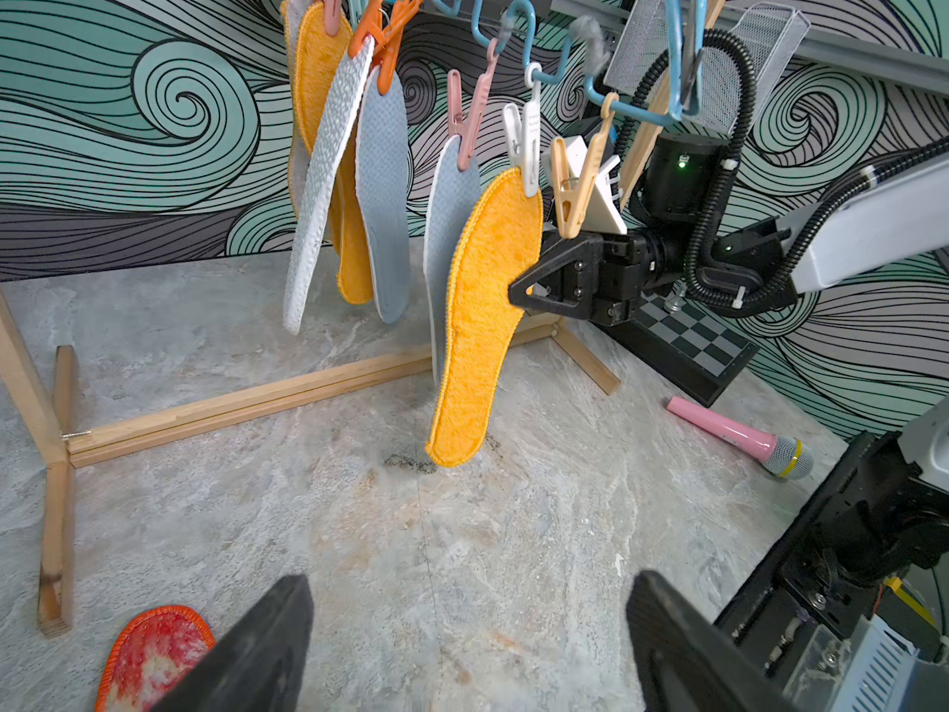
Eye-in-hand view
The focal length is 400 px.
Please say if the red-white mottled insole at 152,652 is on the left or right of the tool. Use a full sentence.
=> To center on the red-white mottled insole at 152,652, the arm must translate left.
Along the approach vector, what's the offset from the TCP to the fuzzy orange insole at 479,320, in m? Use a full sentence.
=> To be level with the fuzzy orange insole at 479,320, the gripper must still advance 0.237 m.
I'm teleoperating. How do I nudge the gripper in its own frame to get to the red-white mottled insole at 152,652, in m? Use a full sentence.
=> In the tool frame, the offset from the fingertips to the red-white mottled insole at 152,652 is 0.216 m left, 0.201 m down and 0.097 m forward.
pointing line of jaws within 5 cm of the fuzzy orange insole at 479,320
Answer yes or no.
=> yes
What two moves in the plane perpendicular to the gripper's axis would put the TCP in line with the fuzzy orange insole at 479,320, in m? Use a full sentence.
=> The alignment correction needed for the fuzzy orange insole at 479,320 in the gripper's frame is 0.010 m right and 0.028 m down.
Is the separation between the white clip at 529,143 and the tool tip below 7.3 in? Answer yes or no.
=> no
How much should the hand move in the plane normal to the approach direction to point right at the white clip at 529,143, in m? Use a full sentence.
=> Aligning the claw with the white clip at 529,143 in the gripper's frame takes 0.044 m right and 0.090 m up.
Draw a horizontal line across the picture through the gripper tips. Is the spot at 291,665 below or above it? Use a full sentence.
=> In the picture, the spot at 291,665 is below the gripper tips.
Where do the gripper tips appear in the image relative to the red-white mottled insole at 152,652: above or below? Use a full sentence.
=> The gripper tips appear above the red-white mottled insole at 152,652 in the image.
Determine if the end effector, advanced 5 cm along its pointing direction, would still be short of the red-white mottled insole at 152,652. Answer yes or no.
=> yes
